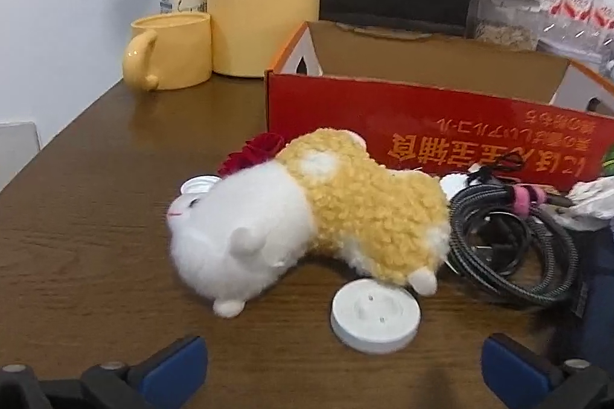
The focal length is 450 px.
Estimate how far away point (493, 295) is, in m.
0.219
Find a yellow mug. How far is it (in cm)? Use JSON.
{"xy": [168, 51], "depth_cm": 44.1}
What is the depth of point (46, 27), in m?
0.668
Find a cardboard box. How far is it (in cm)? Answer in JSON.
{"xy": [433, 103], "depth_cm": 29.4}
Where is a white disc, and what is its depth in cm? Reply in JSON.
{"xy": [376, 318], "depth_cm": 20.0}
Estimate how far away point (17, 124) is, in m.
0.767
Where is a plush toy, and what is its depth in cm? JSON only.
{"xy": [322, 196], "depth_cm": 21.2}
